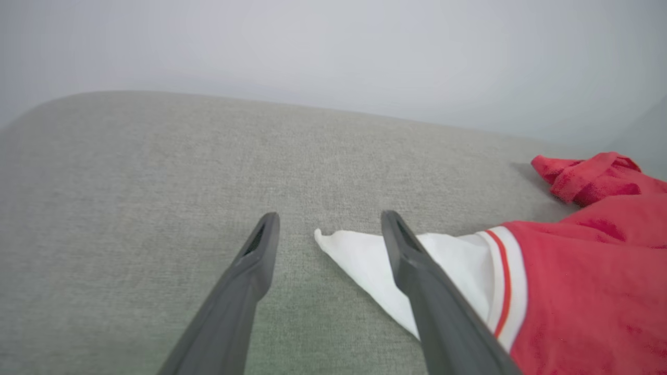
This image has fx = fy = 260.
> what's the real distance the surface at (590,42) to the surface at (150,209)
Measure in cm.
59.4
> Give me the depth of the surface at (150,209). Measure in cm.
18.2
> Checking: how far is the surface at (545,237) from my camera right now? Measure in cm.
16.0
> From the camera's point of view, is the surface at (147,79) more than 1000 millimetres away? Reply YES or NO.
NO
